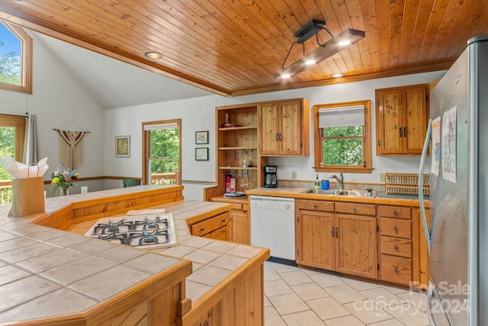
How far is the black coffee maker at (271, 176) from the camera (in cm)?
400.8
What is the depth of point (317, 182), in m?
3.768
